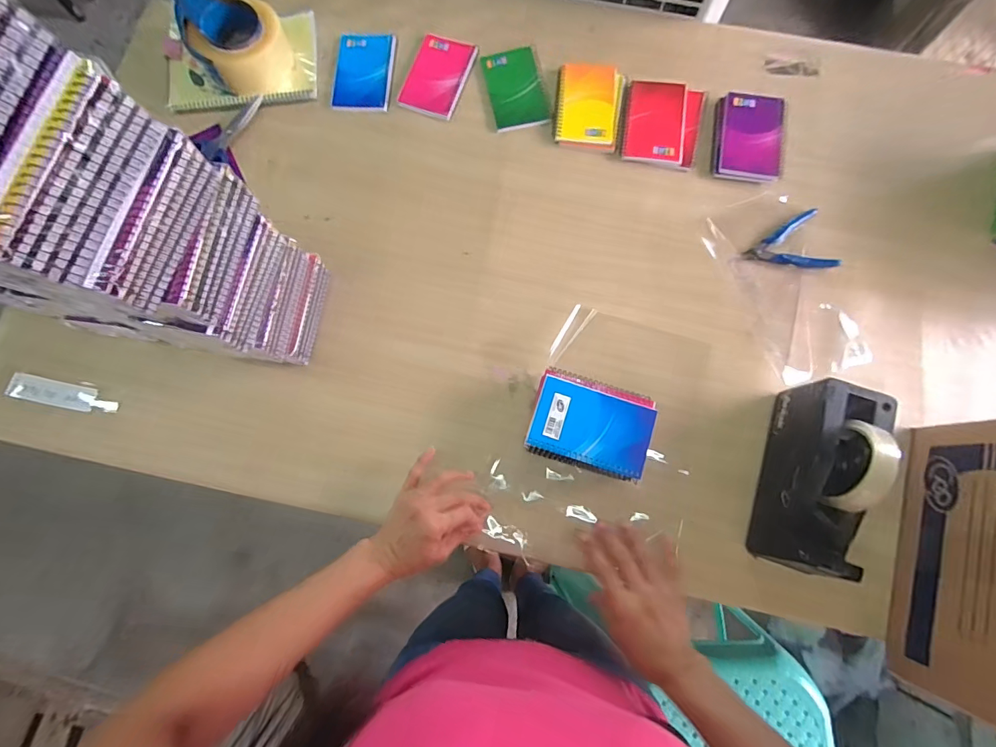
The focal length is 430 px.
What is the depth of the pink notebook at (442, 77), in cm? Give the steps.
Edges: (453, 39), (422, 114)
Actual size ≈ 12.1 cm
Apparent size = √((453 − 422)² + (114 − 39)²) = 81 px
Distance from the camera = focal length × actual size / apparent size = 430 × 12.1 / 81 = 64.2 cm
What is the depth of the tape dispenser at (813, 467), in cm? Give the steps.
Edges: (848, 382), (805, 573)
Actual size ≈ 20.9 cm
Apparent size = √((848 − 805)² + (573 − 382)²) = 196 px
Distance from the camera = focal length × actual size / apparent size = 430 × 20.9 / 196 = 45.9 cm
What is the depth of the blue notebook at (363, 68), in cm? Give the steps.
Edges: (363, 34), (363, 111)
Actual size ≈ 11.6 cm
Apparent size = 111 − 34 = 77 px
Distance from the camera = focal length × actual size / apparent size = 430 × 11.6 / 77 = 64.8 cm
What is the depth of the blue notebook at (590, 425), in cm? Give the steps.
Edges: (534, 408), (650, 443)
Actual size ≈ 13.5 cm
Apparent size = √((650 − 534)² + (443 − 408)²) = 121 px
Distance from the camera = focal length × actual size / apparent size = 430 × 13.5 / 121 = 48.0 cm
